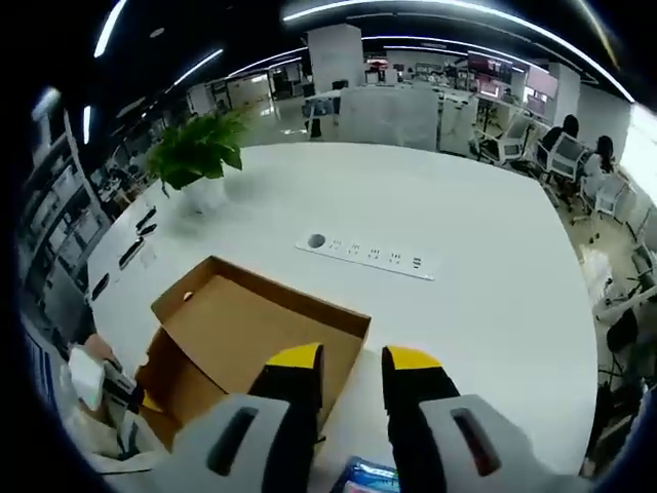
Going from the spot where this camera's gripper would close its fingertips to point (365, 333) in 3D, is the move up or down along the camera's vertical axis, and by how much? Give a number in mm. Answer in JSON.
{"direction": "down", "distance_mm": 46}

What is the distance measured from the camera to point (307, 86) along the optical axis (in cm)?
410.3

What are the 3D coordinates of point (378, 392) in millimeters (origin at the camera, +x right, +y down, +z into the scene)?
(46, 200, 253)

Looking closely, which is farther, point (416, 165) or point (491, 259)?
point (416, 165)

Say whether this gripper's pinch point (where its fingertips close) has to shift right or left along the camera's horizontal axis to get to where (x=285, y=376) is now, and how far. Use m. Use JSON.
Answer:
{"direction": "left", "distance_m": 0.035}

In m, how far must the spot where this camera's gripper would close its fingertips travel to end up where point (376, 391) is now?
0.194

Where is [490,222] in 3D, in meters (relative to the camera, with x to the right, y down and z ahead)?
(0.369, -0.070, 0.458)

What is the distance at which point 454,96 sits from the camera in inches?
85.04

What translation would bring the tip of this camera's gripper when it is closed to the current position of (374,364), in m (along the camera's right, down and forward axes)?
(0.031, 0.111, 0.155)

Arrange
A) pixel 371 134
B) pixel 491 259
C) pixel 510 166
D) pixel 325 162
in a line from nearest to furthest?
pixel 491 259, pixel 325 162, pixel 371 134, pixel 510 166

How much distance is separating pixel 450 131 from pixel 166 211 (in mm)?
3056

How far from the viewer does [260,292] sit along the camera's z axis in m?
0.312

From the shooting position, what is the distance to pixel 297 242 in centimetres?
46.9

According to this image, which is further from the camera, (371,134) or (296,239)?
(371,134)

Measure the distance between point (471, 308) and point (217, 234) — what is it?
2.070ft

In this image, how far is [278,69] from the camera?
3.896 m

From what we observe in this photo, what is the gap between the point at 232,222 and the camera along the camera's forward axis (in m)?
0.556

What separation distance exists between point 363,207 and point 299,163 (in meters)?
0.390

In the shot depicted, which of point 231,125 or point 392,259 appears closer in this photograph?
point 392,259

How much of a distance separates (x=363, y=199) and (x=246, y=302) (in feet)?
1.265

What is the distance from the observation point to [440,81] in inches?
129.74

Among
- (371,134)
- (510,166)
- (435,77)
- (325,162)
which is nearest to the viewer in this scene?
(325,162)

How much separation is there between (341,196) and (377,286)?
0.973ft

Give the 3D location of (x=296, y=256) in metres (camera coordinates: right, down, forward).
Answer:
(-0.102, 0.013, 0.443)

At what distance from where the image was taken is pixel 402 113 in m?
0.787

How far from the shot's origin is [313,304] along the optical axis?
273mm

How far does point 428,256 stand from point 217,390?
462 millimetres
